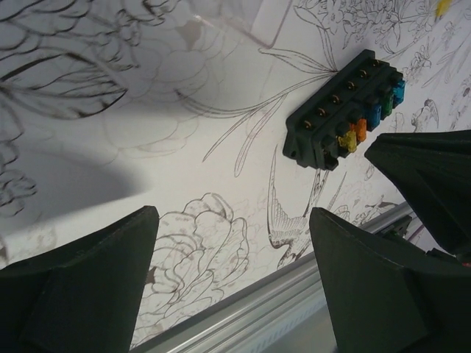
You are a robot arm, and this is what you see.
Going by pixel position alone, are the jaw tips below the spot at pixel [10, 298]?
no
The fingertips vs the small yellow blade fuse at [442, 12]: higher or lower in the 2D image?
lower
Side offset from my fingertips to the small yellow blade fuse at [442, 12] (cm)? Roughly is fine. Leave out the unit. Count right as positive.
21
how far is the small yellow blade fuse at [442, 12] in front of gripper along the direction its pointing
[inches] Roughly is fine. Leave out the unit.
9
